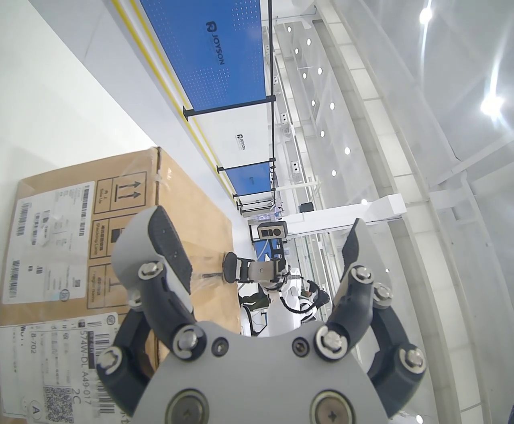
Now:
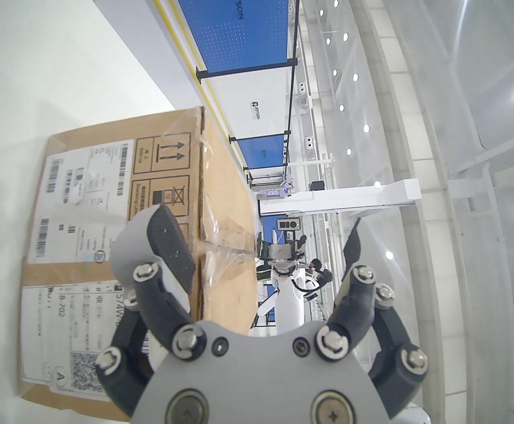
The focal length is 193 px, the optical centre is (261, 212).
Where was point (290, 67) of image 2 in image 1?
[269, 102]
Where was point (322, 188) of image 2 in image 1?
[311, 209]
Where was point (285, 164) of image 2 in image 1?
[273, 189]
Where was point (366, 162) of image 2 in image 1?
[350, 182]
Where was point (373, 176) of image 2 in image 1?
[359, 194]
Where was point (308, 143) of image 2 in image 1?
[294, 167]
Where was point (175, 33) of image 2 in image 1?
[163, 78]
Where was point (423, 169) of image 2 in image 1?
[404, 184]
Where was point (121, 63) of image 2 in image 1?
[114, 120]
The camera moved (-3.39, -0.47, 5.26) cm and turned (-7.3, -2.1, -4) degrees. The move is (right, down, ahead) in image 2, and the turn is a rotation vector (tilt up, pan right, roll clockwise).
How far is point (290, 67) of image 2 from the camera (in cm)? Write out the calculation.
In image 1: (269, 102)
Lens distortion: small
Corrected for the turn = (269, 102) rotated by (7.3, 2.1, 4) degrees = (286, 67)
Disparity in x = 286 - 290 = -4 px, too small to triangulate
Estimated depth ≈ 211.0 cm
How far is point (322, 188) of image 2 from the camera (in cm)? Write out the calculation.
In image 1: (311, 209)
Lens distortion: small
Corrected for the turn = (311, 209) rotated by (7.3, 2.1, 4) degrees = (320, 188)
Disparity in x = 320 - 322 = -2 px, too small to triangulate
Estimated depth ≈ 619.5 cm
